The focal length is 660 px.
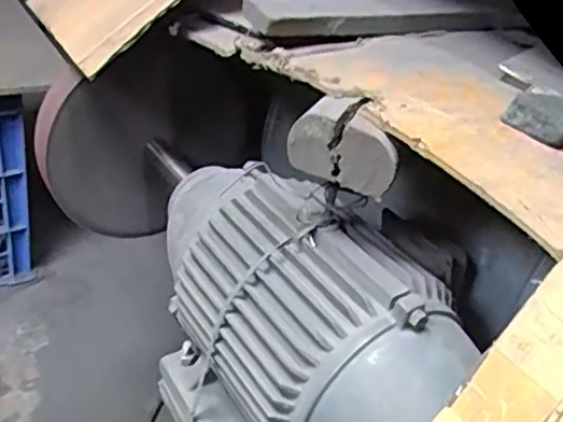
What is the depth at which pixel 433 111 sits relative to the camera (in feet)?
1.749

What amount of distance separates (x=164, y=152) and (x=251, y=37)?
9.54 inches

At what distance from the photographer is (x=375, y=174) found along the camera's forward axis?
0.516 m

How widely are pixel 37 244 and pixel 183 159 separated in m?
0.777

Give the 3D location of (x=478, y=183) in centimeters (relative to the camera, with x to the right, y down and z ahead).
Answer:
(13.1, -1.8, 44.1)

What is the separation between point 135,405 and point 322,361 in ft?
2.819

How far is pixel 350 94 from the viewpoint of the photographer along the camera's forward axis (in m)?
0.557

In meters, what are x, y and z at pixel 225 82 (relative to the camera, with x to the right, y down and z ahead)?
(-0.075, -0.173, 0.887)

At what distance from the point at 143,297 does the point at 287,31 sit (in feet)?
3.233

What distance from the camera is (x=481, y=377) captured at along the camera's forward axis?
1.254 ft

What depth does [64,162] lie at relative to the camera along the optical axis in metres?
0.897

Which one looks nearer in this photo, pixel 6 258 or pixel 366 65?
pixel 366 65

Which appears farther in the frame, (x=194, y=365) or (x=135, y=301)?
(x=135, y=301)

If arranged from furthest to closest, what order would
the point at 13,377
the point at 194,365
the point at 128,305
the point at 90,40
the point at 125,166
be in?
the point at 128,305
the point at 13,377
the point at 125,166
the point at 90,40
the point at 194,365

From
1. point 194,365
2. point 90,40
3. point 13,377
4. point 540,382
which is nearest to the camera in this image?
point 540,382

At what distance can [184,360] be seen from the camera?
2.279 feet

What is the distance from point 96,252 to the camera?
5.355ft

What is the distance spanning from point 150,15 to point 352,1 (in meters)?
0.232

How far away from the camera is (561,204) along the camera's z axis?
43.5cm

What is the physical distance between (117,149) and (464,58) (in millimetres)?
481

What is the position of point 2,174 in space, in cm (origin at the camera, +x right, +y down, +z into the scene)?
(-60.6, -7.8, 143.1)

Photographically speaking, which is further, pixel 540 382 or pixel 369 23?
pixel 369 23

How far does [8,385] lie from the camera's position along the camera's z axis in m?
1.290
